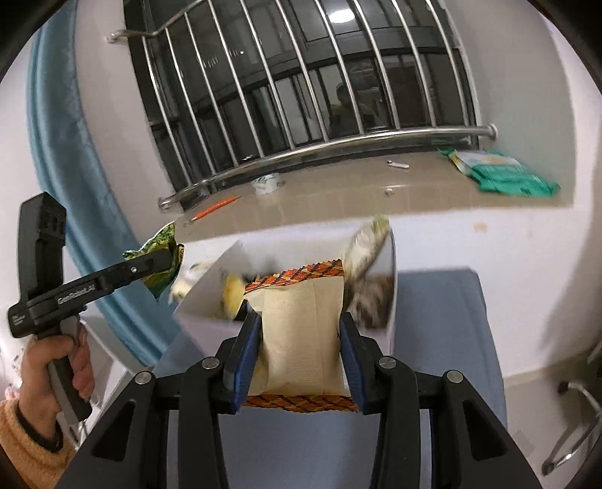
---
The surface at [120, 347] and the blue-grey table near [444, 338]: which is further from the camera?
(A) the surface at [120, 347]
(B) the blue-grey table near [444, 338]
A
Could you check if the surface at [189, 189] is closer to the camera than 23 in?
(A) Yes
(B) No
B
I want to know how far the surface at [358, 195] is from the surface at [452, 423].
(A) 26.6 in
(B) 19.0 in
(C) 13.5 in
B
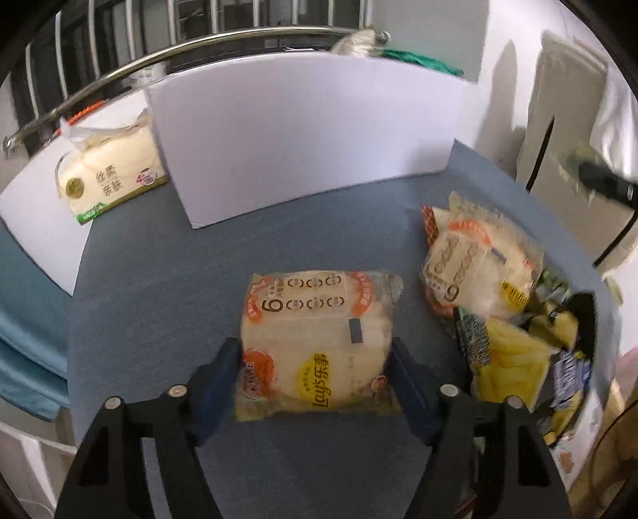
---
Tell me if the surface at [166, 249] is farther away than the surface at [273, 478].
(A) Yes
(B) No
A
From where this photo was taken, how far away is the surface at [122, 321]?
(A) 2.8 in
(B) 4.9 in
B
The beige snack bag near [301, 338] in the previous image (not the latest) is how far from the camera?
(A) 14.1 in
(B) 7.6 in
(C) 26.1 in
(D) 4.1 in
D
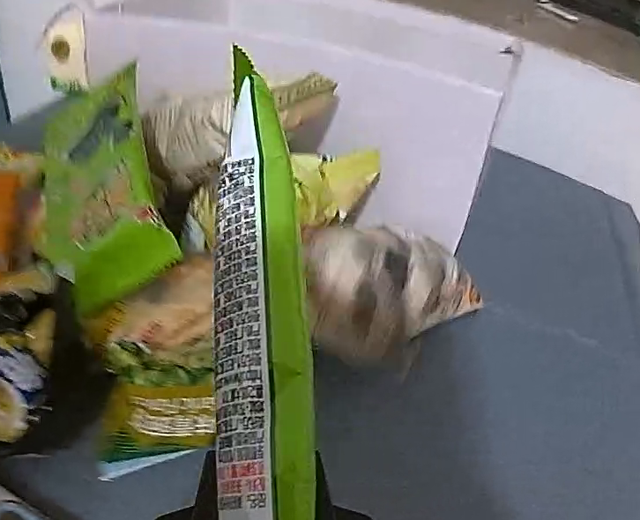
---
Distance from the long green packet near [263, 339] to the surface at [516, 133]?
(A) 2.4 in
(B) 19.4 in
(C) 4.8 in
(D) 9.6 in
B
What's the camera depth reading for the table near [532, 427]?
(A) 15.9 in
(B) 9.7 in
B
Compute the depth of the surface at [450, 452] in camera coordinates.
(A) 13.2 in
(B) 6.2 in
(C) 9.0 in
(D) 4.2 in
C
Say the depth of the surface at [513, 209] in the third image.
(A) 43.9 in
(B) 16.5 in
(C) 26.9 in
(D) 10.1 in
B
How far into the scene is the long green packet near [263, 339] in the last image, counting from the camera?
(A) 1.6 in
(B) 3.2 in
B
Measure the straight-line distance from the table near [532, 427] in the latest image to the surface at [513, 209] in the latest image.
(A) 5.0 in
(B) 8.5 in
B
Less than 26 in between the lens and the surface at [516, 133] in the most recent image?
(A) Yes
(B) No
A
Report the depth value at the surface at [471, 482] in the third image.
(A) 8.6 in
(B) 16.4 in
A
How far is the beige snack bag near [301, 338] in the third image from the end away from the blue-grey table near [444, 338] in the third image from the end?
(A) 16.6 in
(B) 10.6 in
B
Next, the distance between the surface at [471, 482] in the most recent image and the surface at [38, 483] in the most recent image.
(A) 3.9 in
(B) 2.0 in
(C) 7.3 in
C
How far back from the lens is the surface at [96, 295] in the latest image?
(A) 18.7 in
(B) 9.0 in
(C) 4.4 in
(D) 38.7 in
B
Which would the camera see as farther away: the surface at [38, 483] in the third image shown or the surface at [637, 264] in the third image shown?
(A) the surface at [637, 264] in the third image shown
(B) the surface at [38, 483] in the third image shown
A
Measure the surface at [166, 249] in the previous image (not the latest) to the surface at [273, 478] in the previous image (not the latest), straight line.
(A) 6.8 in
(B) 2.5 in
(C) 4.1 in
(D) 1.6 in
A
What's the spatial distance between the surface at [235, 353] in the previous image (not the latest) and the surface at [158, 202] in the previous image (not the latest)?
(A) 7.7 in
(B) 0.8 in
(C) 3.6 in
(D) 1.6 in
A
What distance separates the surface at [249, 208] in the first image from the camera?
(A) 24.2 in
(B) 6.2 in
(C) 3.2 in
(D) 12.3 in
A
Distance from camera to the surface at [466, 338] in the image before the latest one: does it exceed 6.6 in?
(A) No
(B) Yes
A
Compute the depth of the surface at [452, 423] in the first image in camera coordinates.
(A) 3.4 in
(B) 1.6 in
B
